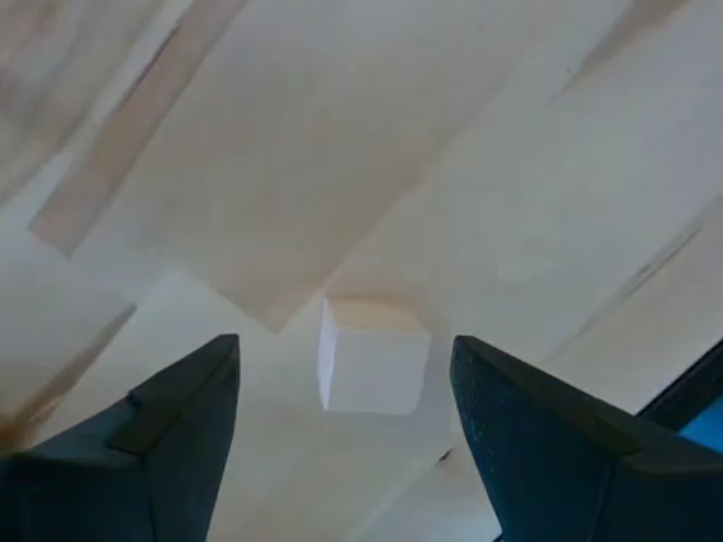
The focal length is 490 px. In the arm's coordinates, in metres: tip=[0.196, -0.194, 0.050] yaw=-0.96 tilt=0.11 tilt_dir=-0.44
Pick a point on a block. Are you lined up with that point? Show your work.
Block: pixel (374, 337)
Spot straight below the gripper: (320, 276)
Gap right in the picture ≈ 0.011 m
Gap up in the picture ≈ -0.007 m
Picture right, in the arm's axes = (cos(yaw), sin(yaw)) = (cos(-0.96), sin(-0.96)) = (0.574, -0.819)
Picture up, in the arm's axes = (-sin(yaw), cos(yaw)) = (0.819, 0.574)
Move = gap right × picture right + gap up × picture up = 0.011 × (0.574, -0.819) + (-0.007) × (0.819, 0.574) = (0.001, -0.013) m
Goal = tip + move = (0.196, -0.194) + (0.001, -0.013) = (0.197, -0.207) m
Length of the move = √(0.001² + (-0.013)²) = 0.013 m
Lined up (within 0.02 m)? 0.013 < 0.02, so yes
